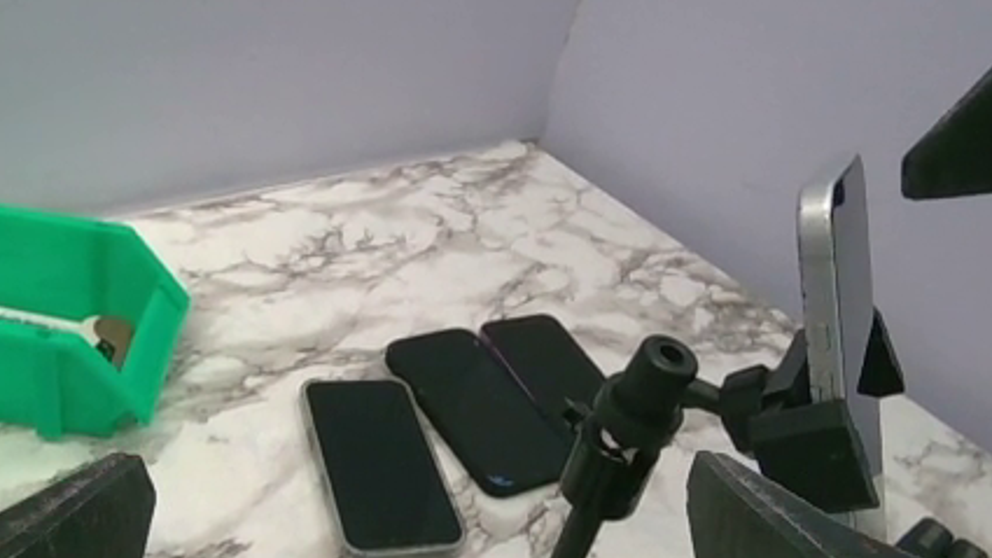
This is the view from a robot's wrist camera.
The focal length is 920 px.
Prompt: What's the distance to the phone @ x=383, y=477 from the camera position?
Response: 0.550 m

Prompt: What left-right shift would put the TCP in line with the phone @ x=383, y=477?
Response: left 0.039 m

